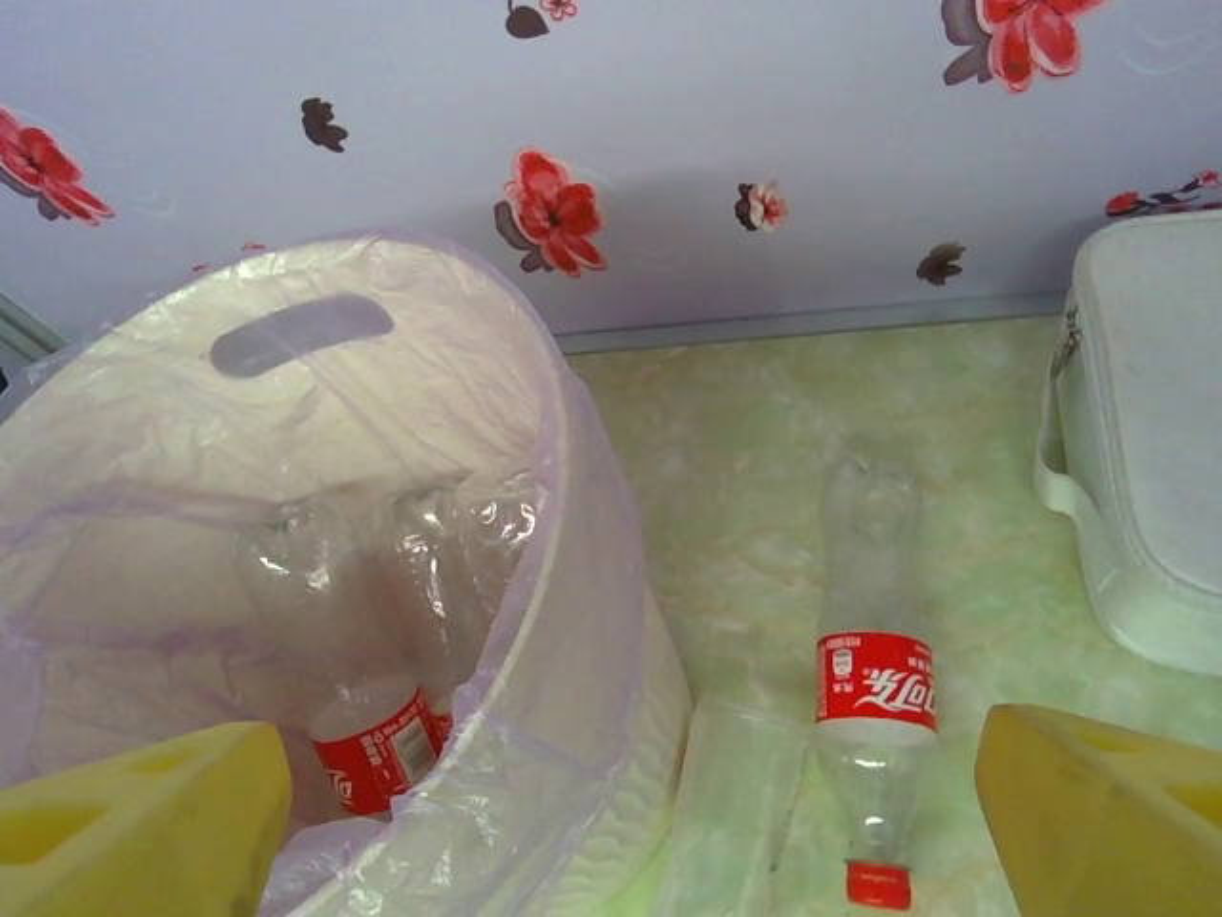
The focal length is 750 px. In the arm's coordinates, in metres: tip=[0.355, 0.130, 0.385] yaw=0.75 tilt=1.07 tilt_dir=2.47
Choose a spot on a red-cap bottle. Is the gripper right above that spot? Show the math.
Red-cap bottle: at (875, 707)
Going straight down, the gripper lands: below the picture
Offset right in the picture ≈ 0.044 m
Offset up in the picture ≈ 0.089 m
Picture right, in the arm's axes = (cos(yaw), sin(yaw)) = (cos(0.75), sin(0.75)) = (0.732, 0.682)
Picture up, in the arm's axes = (-sin(yaw), cos(yaw)) = (-0.682, 0.732)
Move = offset right · picture right + offset up · picture up = 0.044 · (0.732, 0.682) + 0.089 · (-0.682, 0.732) = (-0.028, 0.095) m
Target = tip + move = (0.355, 0.130) + (-0.028, 0.095) = (0.327, 0.225) m
Distance to move = √((-0.028)² + 0.095²) = 0.099 m
Lined up (within 0.02 m)? 0.099 ≥ 0.02, so no
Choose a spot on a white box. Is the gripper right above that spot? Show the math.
White box: at (1146, 478)
Going straight down, the gripper lands: below the picture
Offset right in the picture ≈ 0.193 m
Offset up in the picture ≈ 0.177 m
Picture right, in the arm's axes = (cos(yaw), sin(yaw)) = (cos(0.75), sin(0.75)) = (0.732, 0.682)
Picture up, in the arm's axes = (-sin(yaw), cos(yaw)) = (-0.682, 0.732)
Move = offset right · picture right + offset up · picture up = 0.193 · (0.732, 0.682) + 0.177 · (-0.682, 0.732) = (0.021, 0.261) m
Target = tip + move = (0.355, 0.130) + (0.021, 0.261) = (0.376, 0.391) m
Distance to move = √(0.021² + 0.261²) = 0.262 m
Lined up (within 0.02 m)? 0.262 ≥ 0.02, so no
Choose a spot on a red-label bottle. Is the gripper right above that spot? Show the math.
Red-label bottle: at (373, 736)
Going straight down, the gripper lands: below the picture
Offset right in the picture ≈ -0.205 m
Offset up in the picture ≈ 0.083 m
Picture right, in the arm's axes = (cos(yaw), sin(yaw)) = (cos(0.75), sin(0.75)) = (0.732, 0.682)
Picture up, in the arm's axes = (-sin(yaw), cos(yaw)) = (-0.682, 0.732)
Move = offset right · picture right + offset up · picture up = -0.205 · (0.732, 0.682) + 0.083 · (-0.682, 0.732) = (-0.207, -0.079) m
Target = tip + move = (0.355, 0.130) + (-0.207, -0.079) = (0.148, 0.051) m
Distance to move = √((-0.207)² + (-0.079)²) = 0.222 m
Lined up (within 0.02 m)? 0.222 ≥ 0.02, so no
